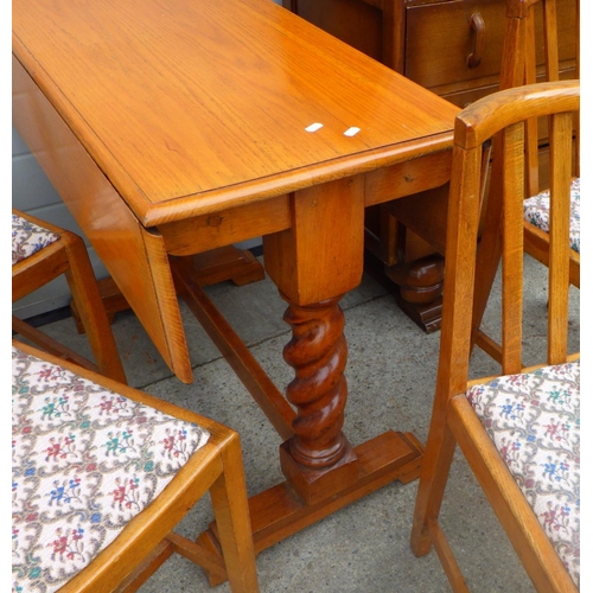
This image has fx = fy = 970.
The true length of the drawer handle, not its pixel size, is 0.12 metres.
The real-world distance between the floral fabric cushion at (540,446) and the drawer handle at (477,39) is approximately 1.01 metres.
